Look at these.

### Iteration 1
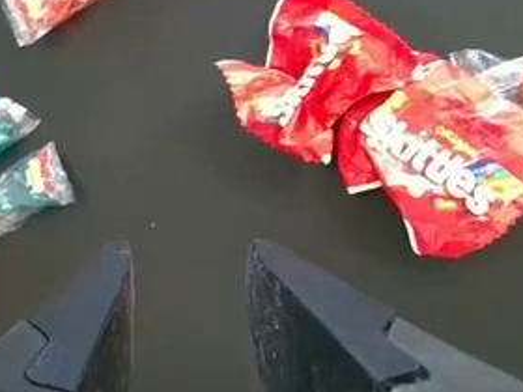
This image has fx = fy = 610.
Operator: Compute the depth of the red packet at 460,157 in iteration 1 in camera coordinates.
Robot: approximately 0.251 metres

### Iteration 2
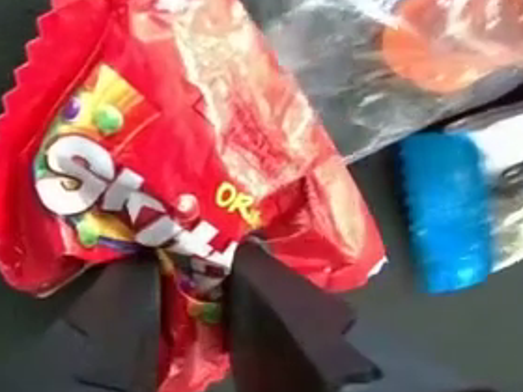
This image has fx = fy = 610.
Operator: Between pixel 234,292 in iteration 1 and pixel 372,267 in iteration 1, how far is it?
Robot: approximately 0.061 metres
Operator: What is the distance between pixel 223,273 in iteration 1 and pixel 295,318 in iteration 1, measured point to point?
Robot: approximately 0.203 metres

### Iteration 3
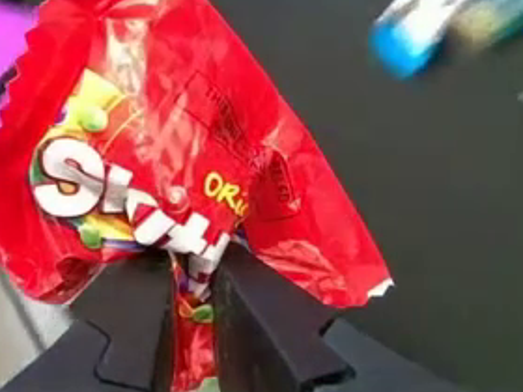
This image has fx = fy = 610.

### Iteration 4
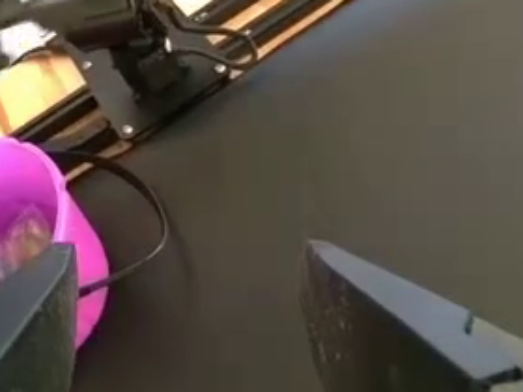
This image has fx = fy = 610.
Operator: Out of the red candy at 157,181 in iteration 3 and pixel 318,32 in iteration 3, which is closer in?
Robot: the red candy at 157,181 in iteration 3
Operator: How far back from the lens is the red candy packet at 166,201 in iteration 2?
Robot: approximately 0.081 metres
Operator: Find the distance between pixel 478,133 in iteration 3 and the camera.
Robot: approximately 0.299 metres
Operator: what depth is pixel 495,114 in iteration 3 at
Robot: approximately 0.293 metres
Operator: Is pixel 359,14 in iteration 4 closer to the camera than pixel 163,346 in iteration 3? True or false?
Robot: false
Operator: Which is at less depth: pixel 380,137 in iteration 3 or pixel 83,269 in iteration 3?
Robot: pixel 83,269 in iteration 3
